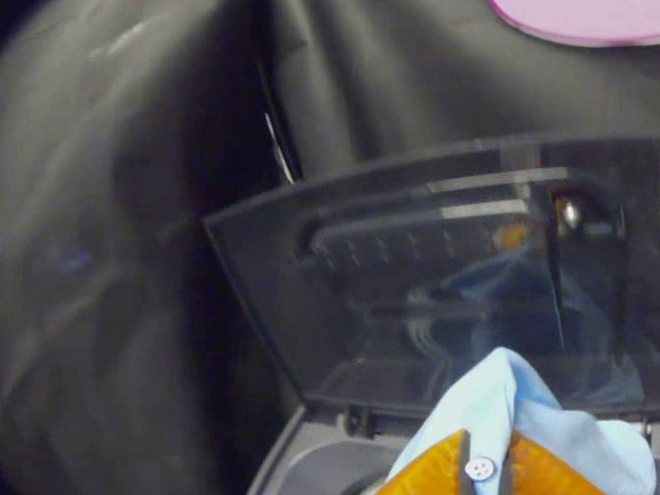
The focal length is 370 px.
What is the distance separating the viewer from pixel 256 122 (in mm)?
462

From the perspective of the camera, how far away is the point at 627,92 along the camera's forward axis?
23.9 cm

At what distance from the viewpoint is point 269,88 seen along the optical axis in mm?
460

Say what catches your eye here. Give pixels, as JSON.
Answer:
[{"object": "soft cloth garment", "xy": [537, 426]}, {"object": "washing machine", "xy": [308, 478]}]

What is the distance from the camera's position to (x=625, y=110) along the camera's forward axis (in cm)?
24.8

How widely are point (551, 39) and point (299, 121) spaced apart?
1.009ft

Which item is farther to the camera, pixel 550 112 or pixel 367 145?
pixel 367 145

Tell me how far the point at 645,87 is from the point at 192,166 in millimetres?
463

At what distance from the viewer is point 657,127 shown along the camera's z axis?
0.763 ft

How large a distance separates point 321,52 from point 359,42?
5.1 cm

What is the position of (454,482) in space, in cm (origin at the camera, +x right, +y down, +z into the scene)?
(2.9, 7.9, 8.5)

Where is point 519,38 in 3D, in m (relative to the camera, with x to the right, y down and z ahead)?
(0.154, -0.245, 0.282)

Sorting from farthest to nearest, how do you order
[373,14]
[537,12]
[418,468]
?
[373,14] → [537,12] → [418,468]

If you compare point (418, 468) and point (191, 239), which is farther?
point (191, 239)

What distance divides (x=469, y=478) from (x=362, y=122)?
1.377ft

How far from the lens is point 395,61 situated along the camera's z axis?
37.2 centimetres

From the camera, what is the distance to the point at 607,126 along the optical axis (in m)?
0.264

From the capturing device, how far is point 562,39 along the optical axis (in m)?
0.254
